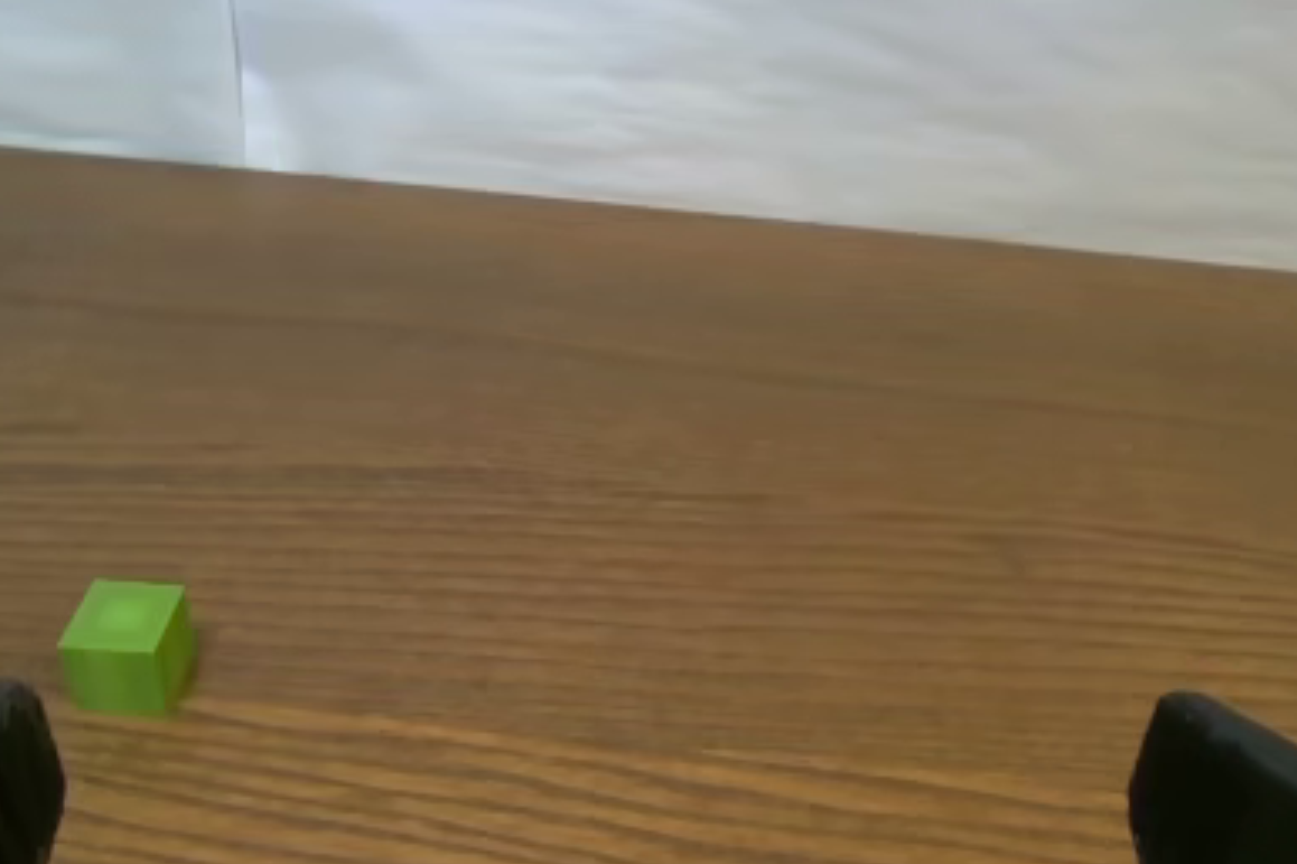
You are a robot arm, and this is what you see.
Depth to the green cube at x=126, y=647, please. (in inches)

That's 11.6 inches.

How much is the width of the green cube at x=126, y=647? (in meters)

Close to 0.035 meters.

